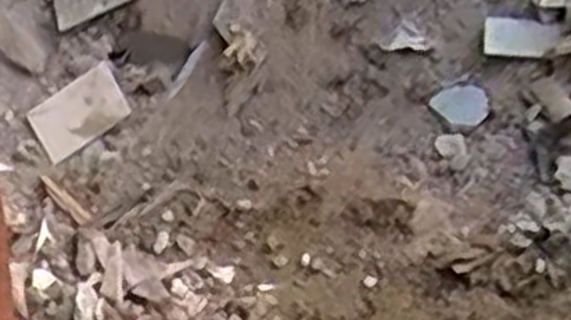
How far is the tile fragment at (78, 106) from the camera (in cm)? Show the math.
Endpoints: (38, 141), (119, 85)
True size ≈ 14.2 cm
Size in pixels = √((119 - 38)² + (141 - 85)²) = 98 px
Focal length ≈ 970 px
Depth = focal length · true size / size in pixels = 970 · 14.2 / 98 = 140.6 cm
